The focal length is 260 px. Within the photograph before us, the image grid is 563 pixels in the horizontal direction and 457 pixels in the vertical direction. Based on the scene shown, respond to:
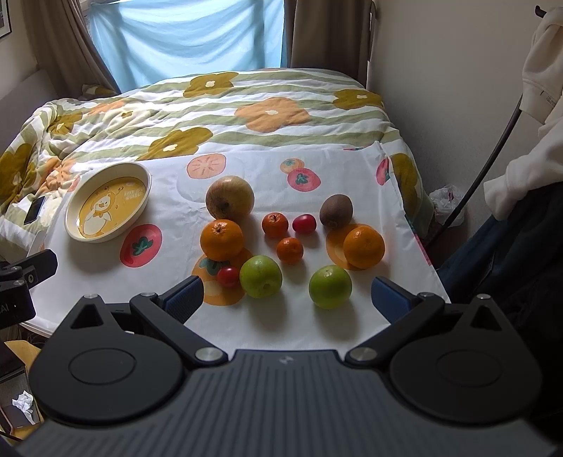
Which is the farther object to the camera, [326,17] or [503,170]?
[326,17]

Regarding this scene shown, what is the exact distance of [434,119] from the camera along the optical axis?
34.60 inches

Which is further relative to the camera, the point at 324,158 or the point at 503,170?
the point at 503,170

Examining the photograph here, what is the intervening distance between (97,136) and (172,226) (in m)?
0.961

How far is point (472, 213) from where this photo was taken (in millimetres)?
734

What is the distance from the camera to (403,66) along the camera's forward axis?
1000 millimetres

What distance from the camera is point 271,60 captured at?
1504 millimetres

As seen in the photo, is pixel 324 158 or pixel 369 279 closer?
pixel 369 279

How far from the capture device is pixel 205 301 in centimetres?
32.5

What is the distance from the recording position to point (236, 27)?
1.298 m

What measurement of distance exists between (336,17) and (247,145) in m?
1.058

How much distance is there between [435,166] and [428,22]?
0.619m

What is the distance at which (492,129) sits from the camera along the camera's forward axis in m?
0.584

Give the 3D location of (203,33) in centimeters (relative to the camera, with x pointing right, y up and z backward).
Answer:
(-51.5, 115.5, -129.3)

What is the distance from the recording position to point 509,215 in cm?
26.6

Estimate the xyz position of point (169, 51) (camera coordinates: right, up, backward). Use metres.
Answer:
(-0.752, 1.080, -1.327)

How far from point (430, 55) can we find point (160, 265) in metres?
1.137

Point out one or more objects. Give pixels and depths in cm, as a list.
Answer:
- white printed cloth (316, 316): 31.4 cm
